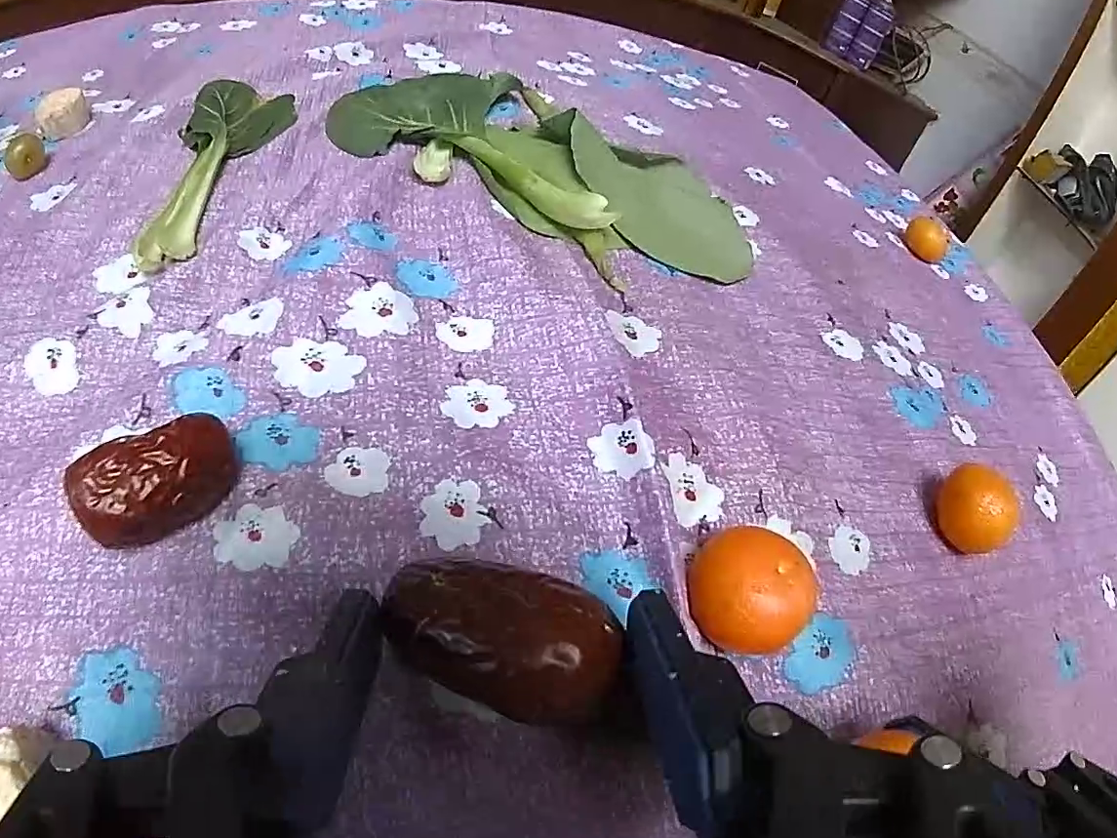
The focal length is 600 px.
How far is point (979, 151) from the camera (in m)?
1.028
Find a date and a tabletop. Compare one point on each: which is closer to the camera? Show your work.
Date: pixel (503, 655), depth ~ 10.7 cm
Tabletop: pixel (801, 396), depth ~ 20.9 cm
Compare the depths: 10.7 < 20.9
Closer to the camera: date
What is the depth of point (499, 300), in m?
0.199
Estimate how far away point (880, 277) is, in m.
0.295
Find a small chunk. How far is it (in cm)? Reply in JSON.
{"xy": [61, 113], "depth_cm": 21.2}
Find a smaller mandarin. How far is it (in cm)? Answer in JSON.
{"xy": [978, 508], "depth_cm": 16.7}
